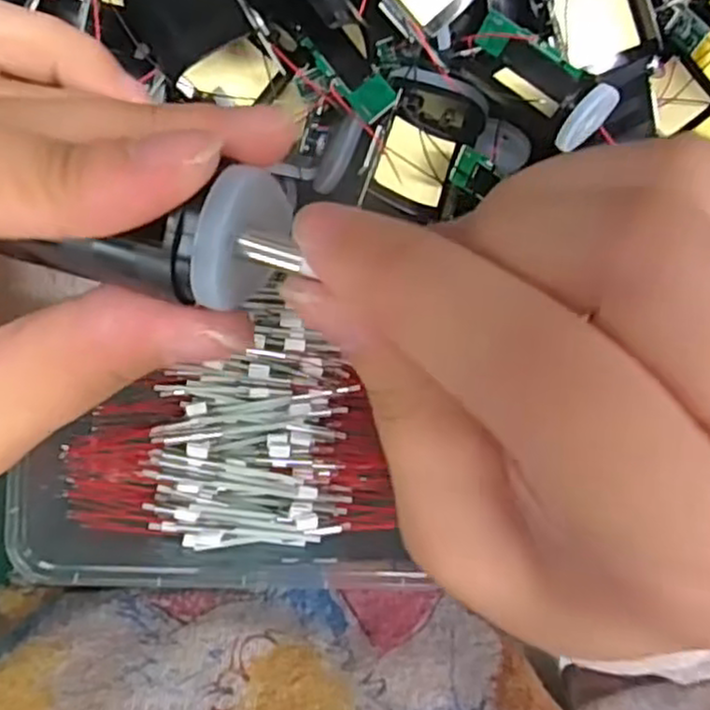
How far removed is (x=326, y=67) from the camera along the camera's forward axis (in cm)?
21.5

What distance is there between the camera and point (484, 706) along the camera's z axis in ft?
0.842

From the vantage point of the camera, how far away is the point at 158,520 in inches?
11.43

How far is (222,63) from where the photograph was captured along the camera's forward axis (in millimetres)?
241

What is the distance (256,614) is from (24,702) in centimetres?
7.8

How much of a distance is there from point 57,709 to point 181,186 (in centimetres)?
21.3

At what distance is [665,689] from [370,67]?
0.216 m

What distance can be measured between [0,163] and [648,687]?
0.252 meters

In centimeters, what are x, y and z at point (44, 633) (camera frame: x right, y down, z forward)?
(-11.1, 9.7, 27.7)

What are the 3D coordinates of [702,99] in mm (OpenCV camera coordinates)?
(138, -102, 278)

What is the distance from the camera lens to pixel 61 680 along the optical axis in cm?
25.8

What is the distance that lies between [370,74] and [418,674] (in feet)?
0.662

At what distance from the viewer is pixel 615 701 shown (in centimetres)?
26.4

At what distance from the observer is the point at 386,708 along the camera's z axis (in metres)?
0.252

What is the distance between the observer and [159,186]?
0.094 metres

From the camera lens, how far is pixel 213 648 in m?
0.267

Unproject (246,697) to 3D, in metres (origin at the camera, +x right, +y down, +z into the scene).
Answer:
(-0.036, 0.109, 0.256)
